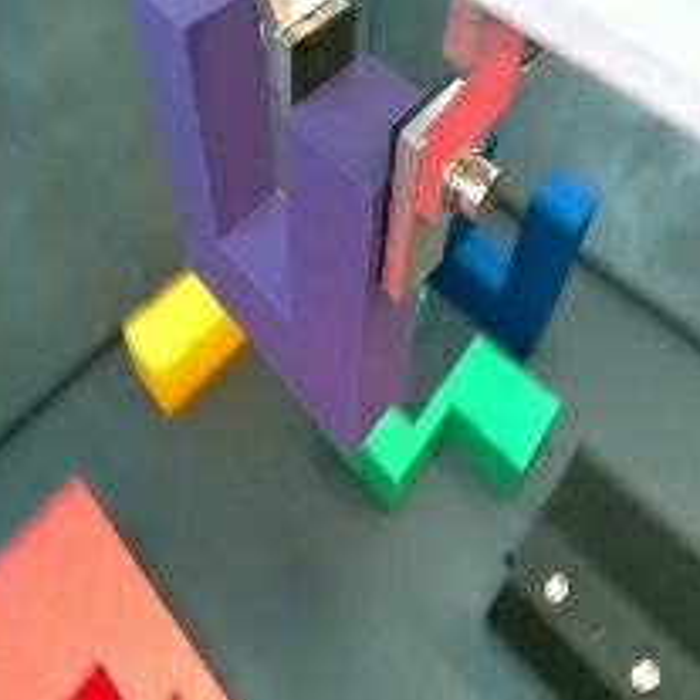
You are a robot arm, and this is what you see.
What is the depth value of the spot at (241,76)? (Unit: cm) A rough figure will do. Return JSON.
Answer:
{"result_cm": 18}
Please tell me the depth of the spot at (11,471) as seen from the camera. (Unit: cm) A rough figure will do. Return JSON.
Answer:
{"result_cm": 32}
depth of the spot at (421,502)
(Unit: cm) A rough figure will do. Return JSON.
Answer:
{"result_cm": 33}
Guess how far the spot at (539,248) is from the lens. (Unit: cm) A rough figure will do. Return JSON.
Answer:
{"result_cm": 32}
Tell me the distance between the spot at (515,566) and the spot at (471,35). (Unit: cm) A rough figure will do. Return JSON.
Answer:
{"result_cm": 21}
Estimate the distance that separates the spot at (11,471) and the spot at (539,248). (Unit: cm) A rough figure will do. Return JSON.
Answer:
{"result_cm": 34}
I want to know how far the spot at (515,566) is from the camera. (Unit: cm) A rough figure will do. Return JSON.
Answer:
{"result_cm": 27}
